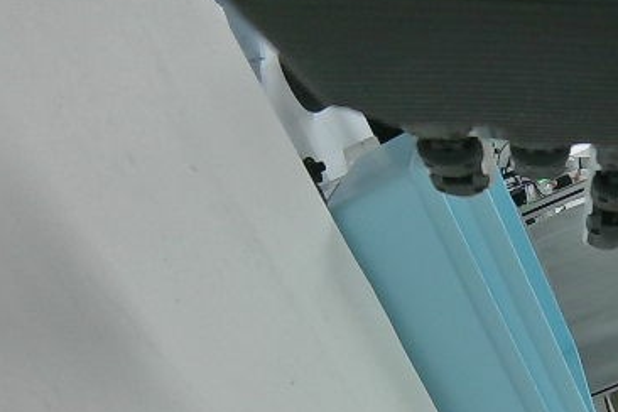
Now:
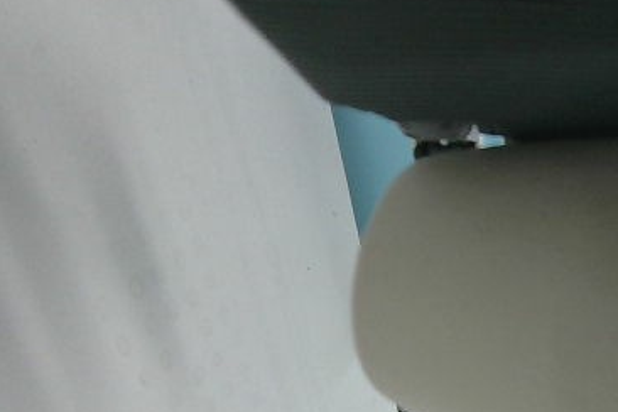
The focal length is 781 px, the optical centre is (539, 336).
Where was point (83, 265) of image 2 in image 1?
out of view
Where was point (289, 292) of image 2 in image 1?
out of view
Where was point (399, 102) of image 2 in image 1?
on the gripper
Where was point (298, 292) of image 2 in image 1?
out of view
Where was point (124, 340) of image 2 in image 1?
out of view
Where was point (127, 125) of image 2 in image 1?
out of view
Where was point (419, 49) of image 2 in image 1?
on the gripper
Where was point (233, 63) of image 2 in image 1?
out of view
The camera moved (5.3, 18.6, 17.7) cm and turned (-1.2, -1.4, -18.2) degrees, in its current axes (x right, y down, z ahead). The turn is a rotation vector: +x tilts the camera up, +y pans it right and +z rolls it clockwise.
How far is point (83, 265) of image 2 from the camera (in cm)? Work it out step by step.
Same point in image 1: out of view, so can't triangulate
Depth by eye ≈ 27.7 cm
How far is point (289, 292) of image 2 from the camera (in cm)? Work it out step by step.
Same point in image 1: out of view, so can't triangulate
Depth by eye ≈ 43.3 cm
